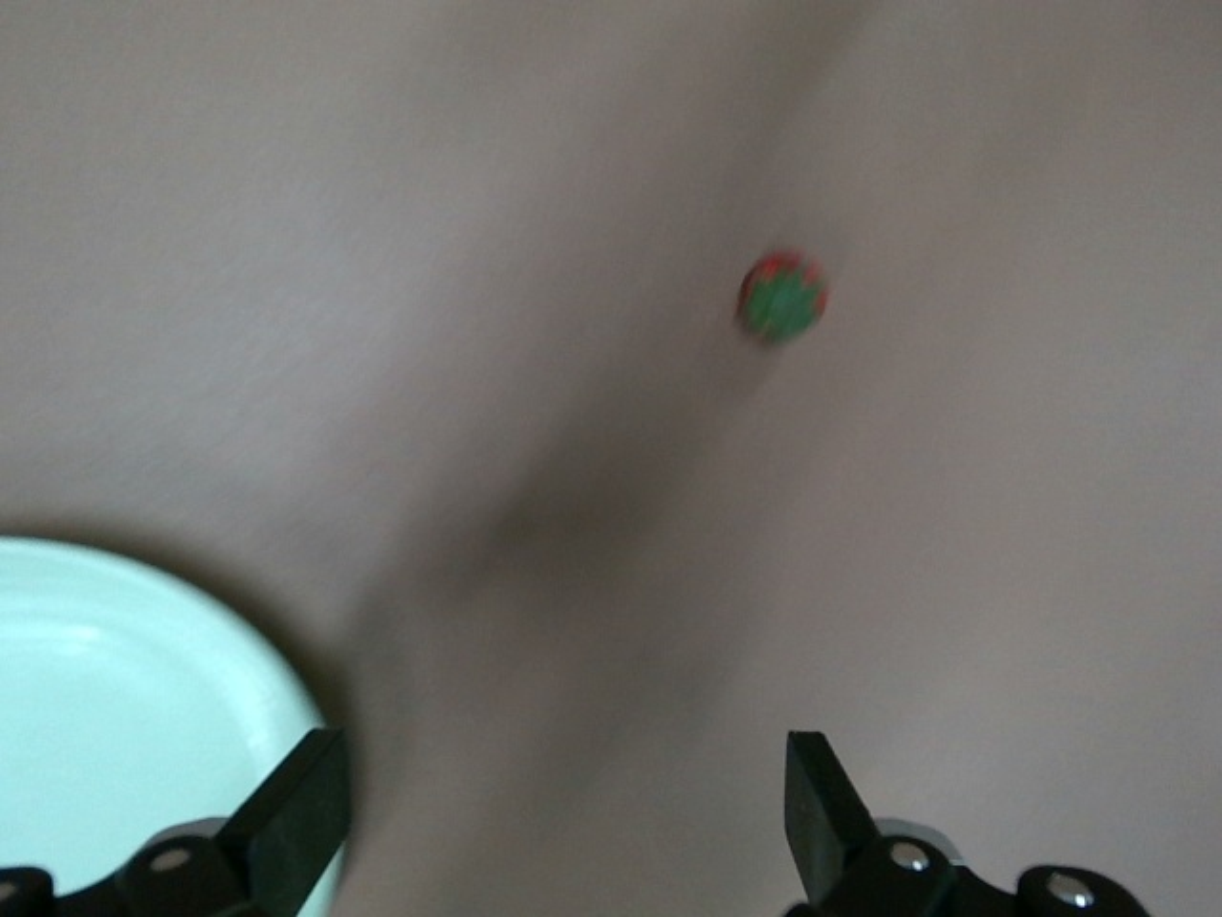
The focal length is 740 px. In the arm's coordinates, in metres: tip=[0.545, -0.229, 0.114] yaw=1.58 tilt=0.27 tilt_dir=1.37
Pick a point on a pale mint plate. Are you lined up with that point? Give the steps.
Pale mint plate: at (149, 707)
Going straight down, the gripper lands at: (507, 589)
Offset right in the picture ≈ -0.121 m
Offset up in the picture ≈ -0.026 m
Picture right, in the arm's axes = (cos(yaw), sin(yaw)) = (cos(1.58), sin(1.58)) = (-0.009, 1.000)
Picture up, in the arm's axes = (-sin(yaw), cos(yaw)) = (-1.000, -0.009)
Move = offset right × picture right + offset up × picture up = -0.121 × (-0.009, 1.000) + (-0.026) × (-1.000, -0.009) = (0.027, -0.121) m
Goal = tip + move = (0.545, -0.229) + (0.027, -0.121) = (0.572, -0.350) m
Length of the move = √(0.027² + (-0.121)²) = 0.124 m
Lined up (within 0.02 m)? 0.124 ≥ 0.02, so no
